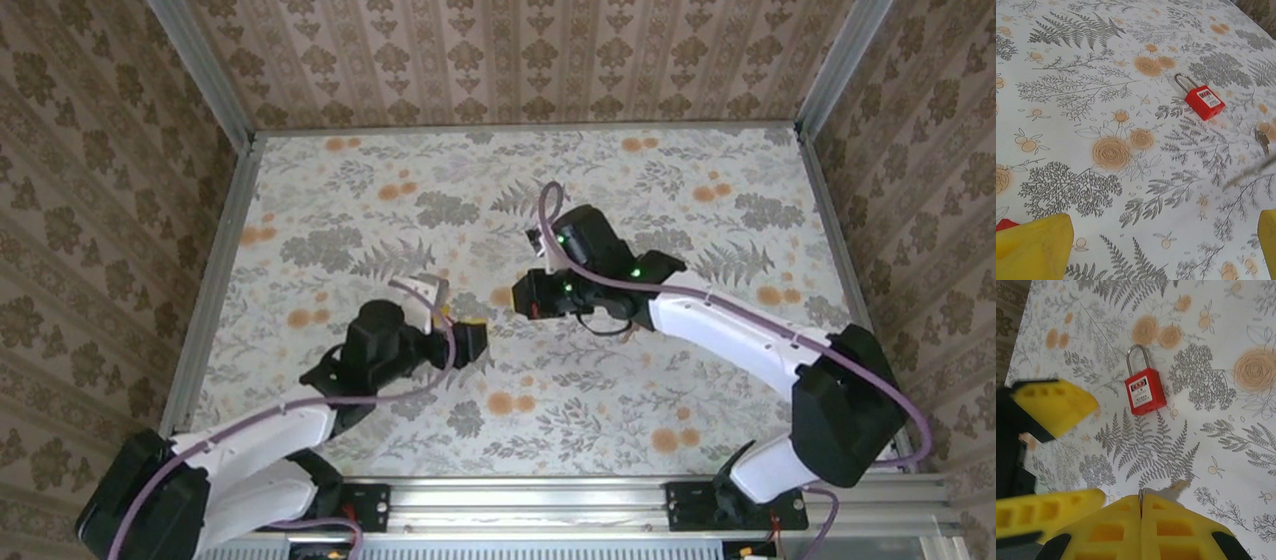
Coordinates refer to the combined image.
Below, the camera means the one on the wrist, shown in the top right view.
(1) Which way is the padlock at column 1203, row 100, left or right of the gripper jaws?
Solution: right
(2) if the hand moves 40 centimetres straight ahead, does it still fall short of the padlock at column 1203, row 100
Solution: No.
